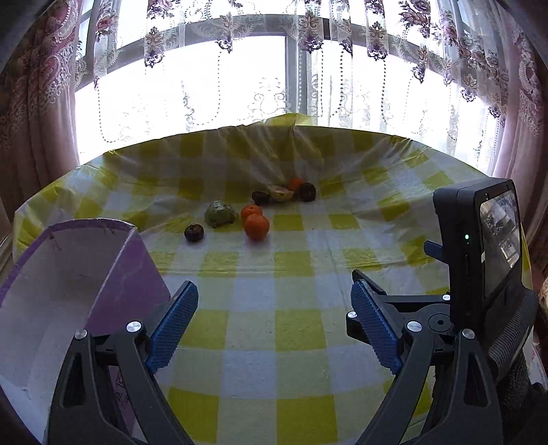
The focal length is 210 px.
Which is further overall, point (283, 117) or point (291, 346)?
point (283, 117)

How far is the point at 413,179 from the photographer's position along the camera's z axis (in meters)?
0.38

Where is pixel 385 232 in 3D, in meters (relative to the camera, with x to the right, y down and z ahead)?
(0.210, 0.010, 0.368)

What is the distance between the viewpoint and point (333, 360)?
189mm

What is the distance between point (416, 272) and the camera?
283 mm

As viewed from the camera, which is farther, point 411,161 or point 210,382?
point 411,161

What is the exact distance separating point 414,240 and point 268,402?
1.145ft

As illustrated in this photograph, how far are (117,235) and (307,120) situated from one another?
470mm

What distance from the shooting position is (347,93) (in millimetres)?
451

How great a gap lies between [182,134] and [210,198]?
0.17 meters

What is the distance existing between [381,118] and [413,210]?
1.018ft

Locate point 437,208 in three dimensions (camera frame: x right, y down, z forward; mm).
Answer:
(84, -10, 86)

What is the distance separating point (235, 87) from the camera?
456 millimetres

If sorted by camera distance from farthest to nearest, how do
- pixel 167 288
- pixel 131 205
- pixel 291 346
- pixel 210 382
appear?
1. pixel 131 205
2. pixel 167 288
3. pixel 291 346
4. pixel 210 382

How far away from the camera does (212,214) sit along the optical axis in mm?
392

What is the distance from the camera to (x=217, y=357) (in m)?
0.19

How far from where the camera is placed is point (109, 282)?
0.13 meters
